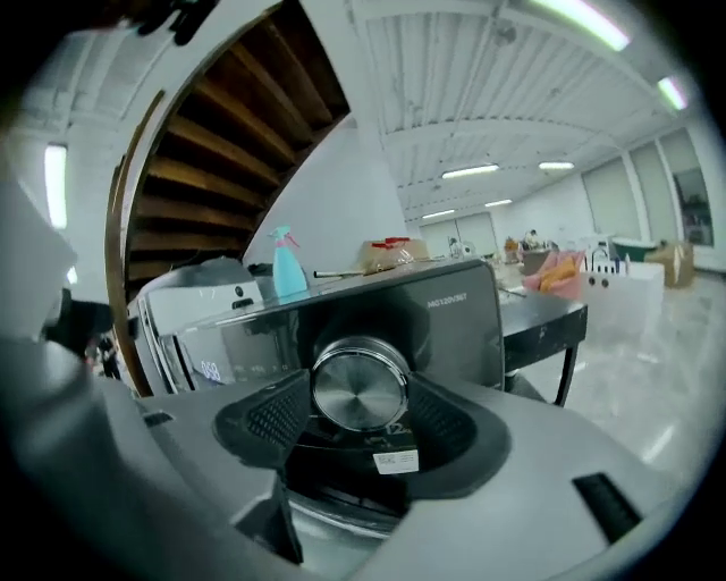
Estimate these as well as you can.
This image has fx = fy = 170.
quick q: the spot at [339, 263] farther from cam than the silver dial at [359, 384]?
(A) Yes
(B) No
A
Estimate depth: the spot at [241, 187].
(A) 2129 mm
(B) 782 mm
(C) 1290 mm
C
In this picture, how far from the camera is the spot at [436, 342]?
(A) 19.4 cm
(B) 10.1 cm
B
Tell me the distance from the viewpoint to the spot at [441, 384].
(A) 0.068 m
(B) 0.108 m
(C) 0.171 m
A
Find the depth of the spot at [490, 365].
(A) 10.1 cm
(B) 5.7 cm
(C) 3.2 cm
A
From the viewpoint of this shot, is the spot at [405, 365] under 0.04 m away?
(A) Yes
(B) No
B
